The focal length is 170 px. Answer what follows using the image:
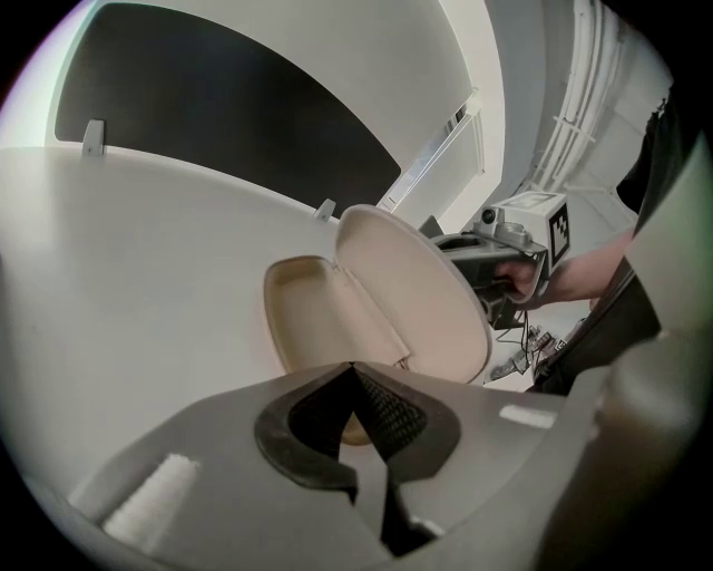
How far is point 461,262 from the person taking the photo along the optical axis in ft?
0.420

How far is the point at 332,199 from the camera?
42.6cm

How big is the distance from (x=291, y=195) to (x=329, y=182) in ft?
0.330

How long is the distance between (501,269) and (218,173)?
0.451m

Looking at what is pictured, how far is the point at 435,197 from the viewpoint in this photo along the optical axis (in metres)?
1.131

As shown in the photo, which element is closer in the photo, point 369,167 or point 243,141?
point 243,141

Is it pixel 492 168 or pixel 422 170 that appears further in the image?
pixel 492 168

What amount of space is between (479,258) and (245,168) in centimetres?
40.2

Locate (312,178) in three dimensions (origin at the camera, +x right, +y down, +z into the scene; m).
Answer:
(-0.102, -0.244, 0.355)

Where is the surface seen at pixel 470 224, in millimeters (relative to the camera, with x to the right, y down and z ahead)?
(1073, -539, 1350)

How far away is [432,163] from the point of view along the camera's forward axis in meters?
0.838

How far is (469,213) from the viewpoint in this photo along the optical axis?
130.6cm

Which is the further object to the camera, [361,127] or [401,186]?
[401,186]

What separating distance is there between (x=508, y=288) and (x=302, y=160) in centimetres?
42.1

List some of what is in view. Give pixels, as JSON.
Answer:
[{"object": "lid", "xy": [414, 292]}]

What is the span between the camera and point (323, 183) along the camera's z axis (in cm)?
37.8

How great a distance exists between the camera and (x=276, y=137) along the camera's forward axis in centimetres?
24.5

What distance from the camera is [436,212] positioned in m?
1.316
